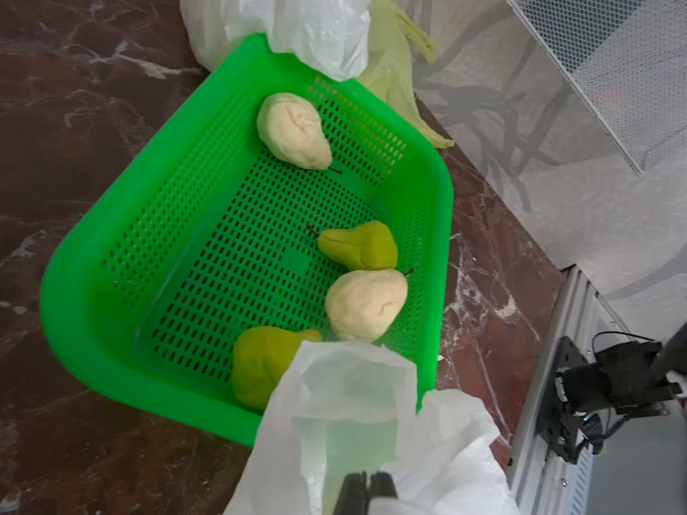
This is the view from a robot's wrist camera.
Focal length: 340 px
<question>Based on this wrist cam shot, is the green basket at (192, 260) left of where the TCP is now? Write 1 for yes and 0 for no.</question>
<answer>1</answer>
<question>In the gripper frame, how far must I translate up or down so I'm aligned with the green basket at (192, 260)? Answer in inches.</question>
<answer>down by 0.9 in</answer>
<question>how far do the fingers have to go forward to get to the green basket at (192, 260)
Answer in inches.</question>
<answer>9.2 in</answer>
